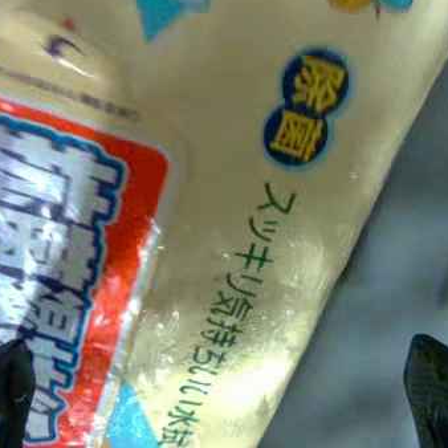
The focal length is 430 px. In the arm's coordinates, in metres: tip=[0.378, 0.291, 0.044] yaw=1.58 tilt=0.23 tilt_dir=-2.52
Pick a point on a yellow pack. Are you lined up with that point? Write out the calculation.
Yellow pack: at (235, 210)
Spot straight below the gripper: (225, 336)
Error right in the image ≈ 0.002 m
Error up in the image ≈ 0.032 m
Image right, in the arm's axes = (cos(yaw), sin(yaw)) = (cos(1.58), sin(1.58)) = (-0.009, 1.000)
Image up, in the arm's axes = (-sin(yaw), cos(yaw)) = (-1.000, -0.009)
Move = error right × image right + error up × image up = 0.002 × (-0.009, 1.000) + 0.032 × (-1.000, -0.009) = (-0.032, 0.002) m
Goal = tip + move = (0.378, 0.291) + (-0.032, 0.002) = (0.346, 0.293) m
Distance to move = √((-0.032)² + 0.002²) = 0.032 m
Lined up (within 0.02 m)? 0.032 ≥ 0.02, so no
